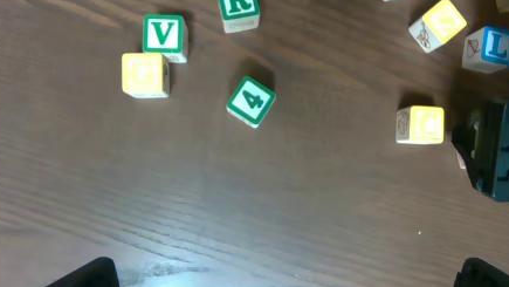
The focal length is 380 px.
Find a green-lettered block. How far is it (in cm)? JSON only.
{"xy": [249, 103], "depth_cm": 30.0}
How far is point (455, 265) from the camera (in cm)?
34.4
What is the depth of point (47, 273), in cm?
30.7
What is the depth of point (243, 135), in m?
0.328
